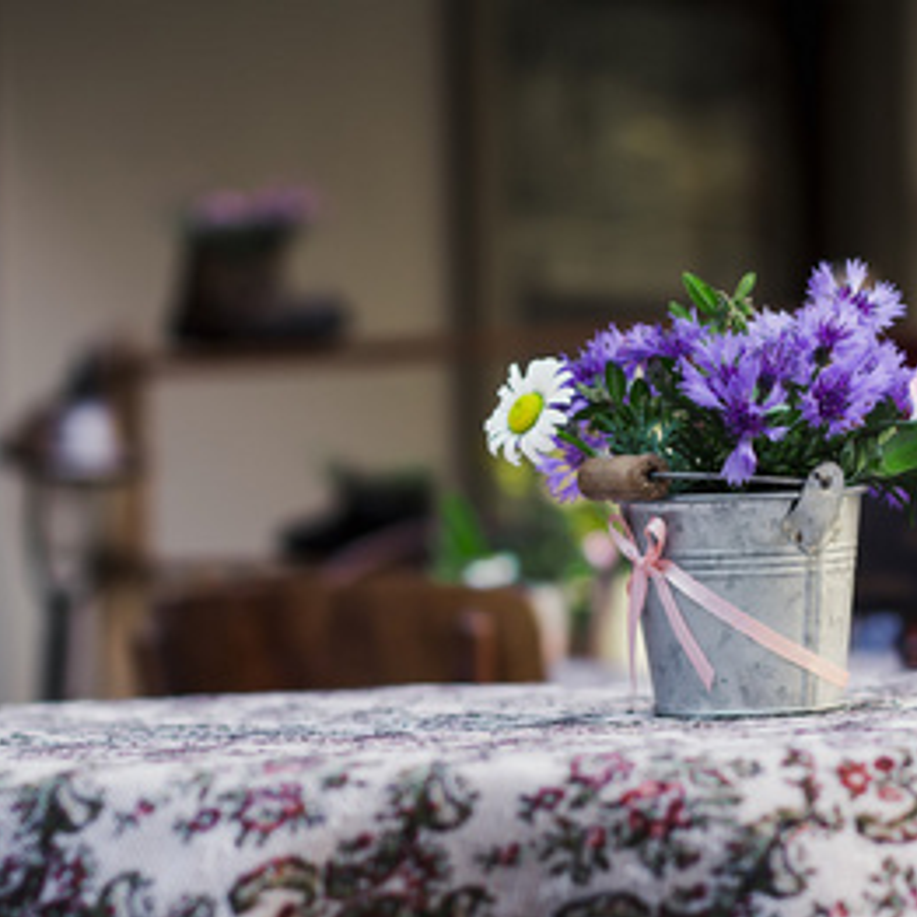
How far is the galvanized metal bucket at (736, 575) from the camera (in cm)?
179.9
